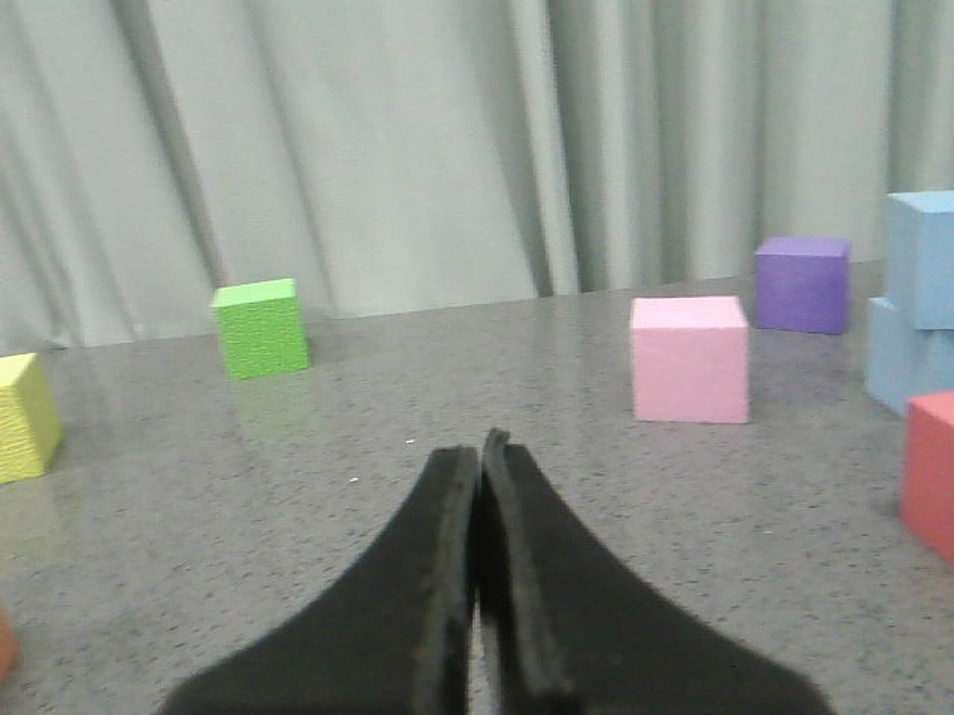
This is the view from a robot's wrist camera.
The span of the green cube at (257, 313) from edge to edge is 2.4 inches.
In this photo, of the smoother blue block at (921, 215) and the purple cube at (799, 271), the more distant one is the purple cube.
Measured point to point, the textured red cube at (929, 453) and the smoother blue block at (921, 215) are 5.0 inches apart.
